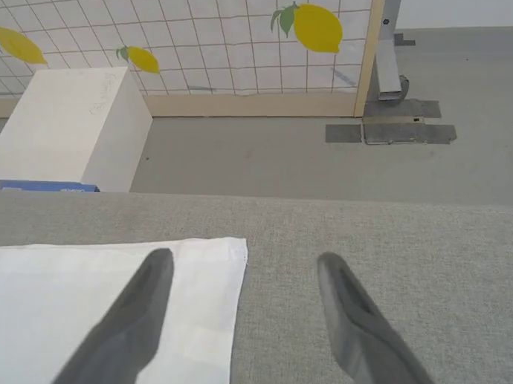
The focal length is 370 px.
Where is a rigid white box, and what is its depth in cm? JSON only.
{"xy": [68, 140], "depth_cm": 65.3}
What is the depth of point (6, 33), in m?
0.694
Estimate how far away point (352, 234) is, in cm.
26.0
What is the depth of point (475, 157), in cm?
63.9
